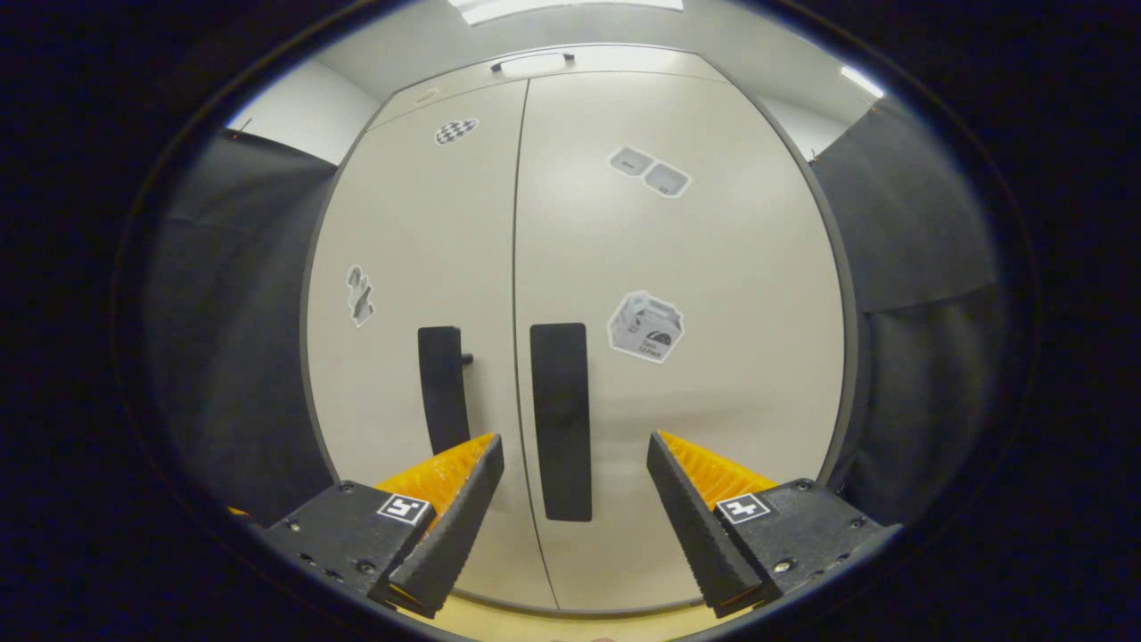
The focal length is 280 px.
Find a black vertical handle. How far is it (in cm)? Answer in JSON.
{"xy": [556, 337], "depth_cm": 14.5}
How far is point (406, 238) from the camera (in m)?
0.200
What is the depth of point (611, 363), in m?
0.177
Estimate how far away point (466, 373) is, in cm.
19.1
